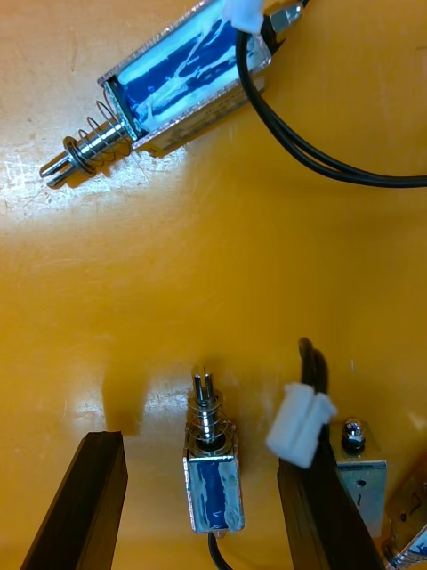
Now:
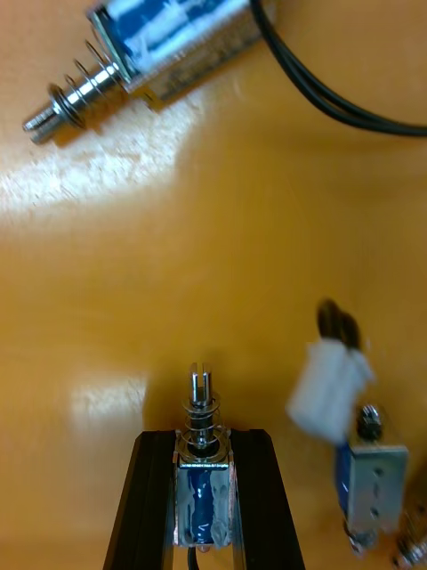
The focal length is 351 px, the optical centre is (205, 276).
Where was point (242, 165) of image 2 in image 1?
[236, 205]
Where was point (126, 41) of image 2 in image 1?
[134, 106]
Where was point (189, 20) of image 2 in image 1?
[189, 90]
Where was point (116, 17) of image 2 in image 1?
[125, 85]
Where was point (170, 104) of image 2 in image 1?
[171, 152]
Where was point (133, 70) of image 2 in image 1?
[139, 130]
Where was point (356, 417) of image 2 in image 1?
[341, 432]
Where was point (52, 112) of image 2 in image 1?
[65, 161]
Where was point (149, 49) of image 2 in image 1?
[154, 113]
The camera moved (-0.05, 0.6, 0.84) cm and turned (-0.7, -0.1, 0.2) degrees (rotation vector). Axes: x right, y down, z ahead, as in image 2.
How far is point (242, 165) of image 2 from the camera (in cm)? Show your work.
Match in image 1: (236, 205)
Lens distortion: small
Corrected for the turn = (236, 205) rotated by (0.7, 0.1, -0.2) degrees = (236, 200)
Disparity in y = 200 − 165 = 35 px
Pixels from centre = 200 − 276 = -76 px
Depth = (focal length × move down − pixels from centre × move ahead) ÷ disparity = (351 × 0.6 − (-76) × 0.84) ÷ 35 = (210.6 − (-63.84)) ÷ 35 = 274.44 ÷ 35 = 7.8 cm
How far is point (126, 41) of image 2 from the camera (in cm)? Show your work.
Match in image 1: (134, 106)
Lens distortion: small
Corrected for the turn = (134, 106) rotated by (0.7, 0.1, -0.2) degrees = (134, 101)
Disparity in y = 101 − 41 = 60 px
Pixels from centre = 101 − 276 = -175 px
Depth = (focal length × move down − pixels from centre × move ahead) ÷ disparity = (351 × 0.6 − (-175) × 0.84) ÷ 60 = (210.6 − (-147)) ÷ 60 = 357.6 ÷ 60 = 6.0 cm
